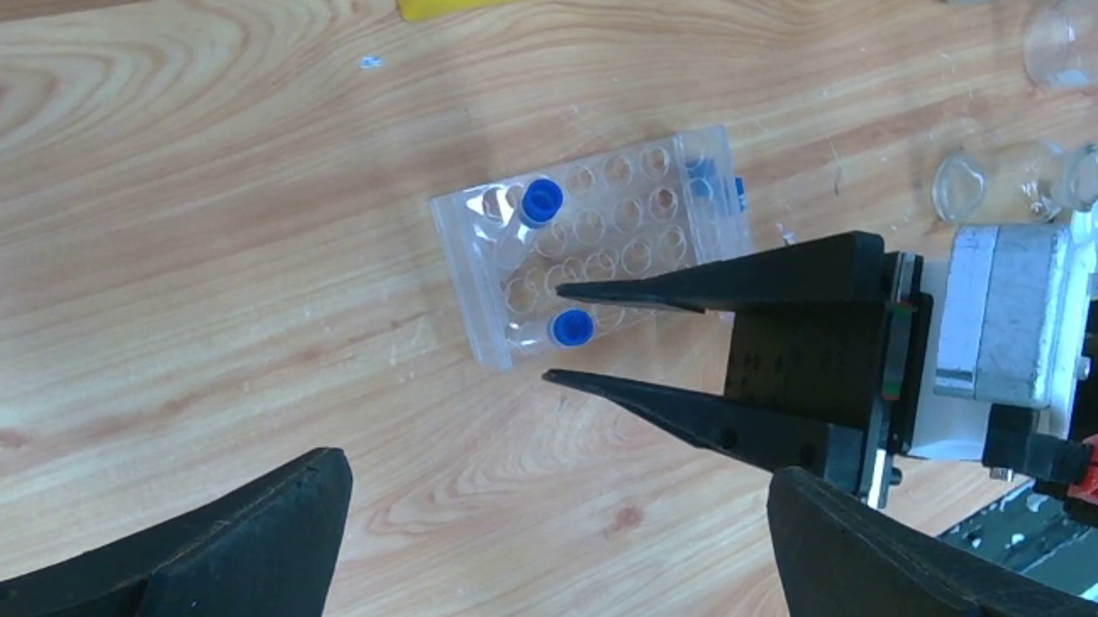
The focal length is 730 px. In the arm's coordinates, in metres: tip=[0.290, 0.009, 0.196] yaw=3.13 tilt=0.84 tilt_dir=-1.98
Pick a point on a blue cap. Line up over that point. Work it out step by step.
Blue cap: pixel (543, 202)
Spot straight below the gripper: (390, 375)
Offset right in the image ≈ 0.038 m
Offset up in the image ≈ 0.067 m
Image right, in the arm's axes = (cos(yaw), sin(yaw)) = (cos(3.13), sin(3.13)) = (-1.000, 0.012)
Image up, in the arm's axes = (-sin(yaw), cos(yaw)) = (-0.012, -1.000)
Move = offset right · image right + offset up · image up = 0.038 · (-1.000, 0.012) + 0.067 · (-0.012, -1.000) = (-0.039, -0.067) m
Target = tip + move = (0.290, 0.009) + (-0.039, -0.067) = (0.251, -0.058) m
Length of the move = √((-0.039)² + (-0.067)²) = 0.078 m
Lined up before moving (within 0.02 m)? 0.078 ≥ 0.02, so no
